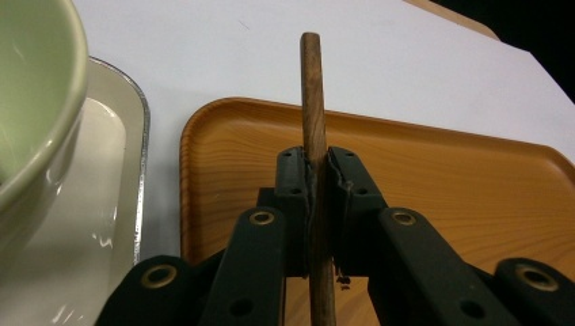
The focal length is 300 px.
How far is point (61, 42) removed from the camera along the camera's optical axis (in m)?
0.071

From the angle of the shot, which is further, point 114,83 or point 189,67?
point 189,67

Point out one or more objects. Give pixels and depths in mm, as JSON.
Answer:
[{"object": "wooden tray", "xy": [440, 178], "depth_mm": 206}, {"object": "green bowl", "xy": [33, 102], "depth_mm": 90}, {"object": "small metal dish", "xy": [115, 155], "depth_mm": 121}, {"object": "thin brown wooden stick", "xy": [312, 102], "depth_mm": 104}]

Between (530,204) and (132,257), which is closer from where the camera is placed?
(132,257)

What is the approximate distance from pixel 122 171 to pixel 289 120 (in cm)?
8.9

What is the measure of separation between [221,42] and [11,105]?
12.0 centimetres

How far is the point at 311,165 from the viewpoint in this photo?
98 millimetres

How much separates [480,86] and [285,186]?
354mm

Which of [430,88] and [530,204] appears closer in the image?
[530,204]

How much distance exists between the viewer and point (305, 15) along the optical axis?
252 millimetres

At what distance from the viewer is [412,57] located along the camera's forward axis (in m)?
0.299

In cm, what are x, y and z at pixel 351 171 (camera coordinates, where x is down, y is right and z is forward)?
(0.2, 1.9, 8.8)

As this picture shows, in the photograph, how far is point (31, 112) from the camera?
0.303 ft

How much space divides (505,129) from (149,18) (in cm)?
33.8

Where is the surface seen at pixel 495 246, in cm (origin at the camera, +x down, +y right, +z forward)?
(5.5, 13.7, 19.3)

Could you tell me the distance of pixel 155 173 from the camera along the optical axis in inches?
4.98

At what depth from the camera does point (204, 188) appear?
0.421ft

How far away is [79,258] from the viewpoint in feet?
0.321
